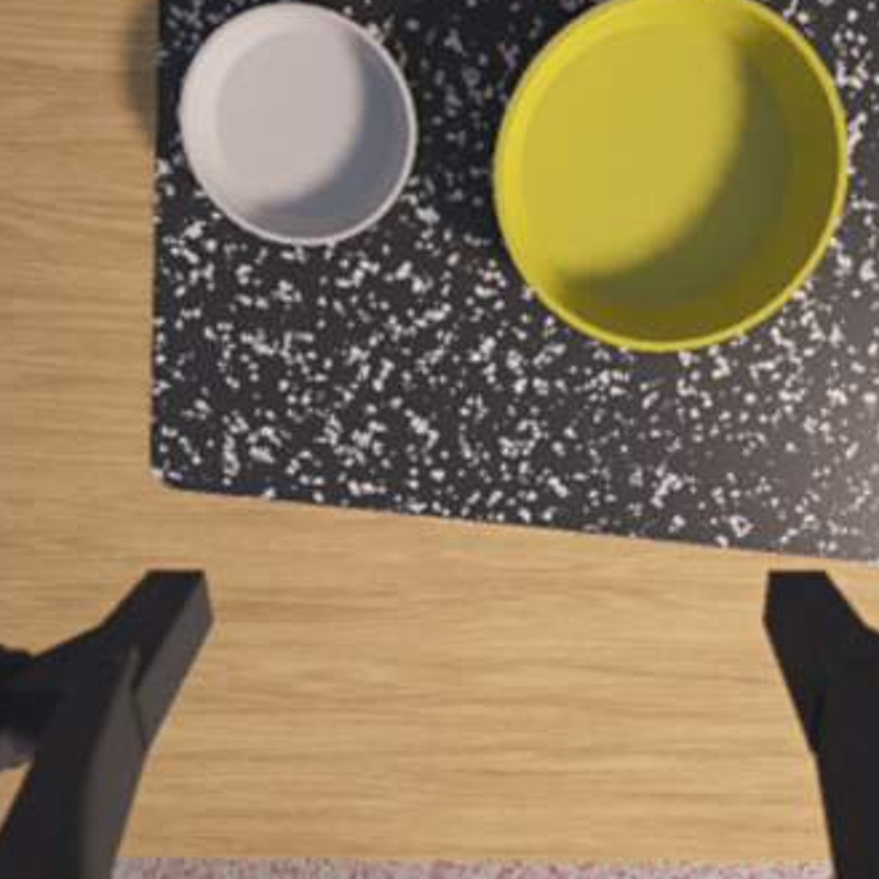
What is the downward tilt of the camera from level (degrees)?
69
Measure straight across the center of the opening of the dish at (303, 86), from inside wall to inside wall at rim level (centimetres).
9.0
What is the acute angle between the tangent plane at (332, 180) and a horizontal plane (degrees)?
0
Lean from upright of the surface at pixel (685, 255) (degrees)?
90
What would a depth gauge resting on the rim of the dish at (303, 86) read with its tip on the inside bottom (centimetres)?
1.8
